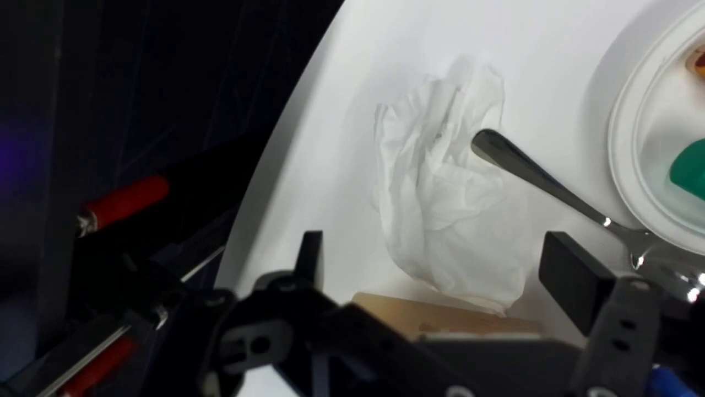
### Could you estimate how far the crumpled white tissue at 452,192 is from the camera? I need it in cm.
around 24.4 cm

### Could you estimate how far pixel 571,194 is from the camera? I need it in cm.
around 25.0 cm

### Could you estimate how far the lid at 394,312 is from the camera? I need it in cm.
around 30.4 cm

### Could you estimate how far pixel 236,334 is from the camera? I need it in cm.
around 10.8 cm

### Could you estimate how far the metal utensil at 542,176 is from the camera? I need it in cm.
around 25.0 cm

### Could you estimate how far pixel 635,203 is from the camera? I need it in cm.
around 23.1 cm

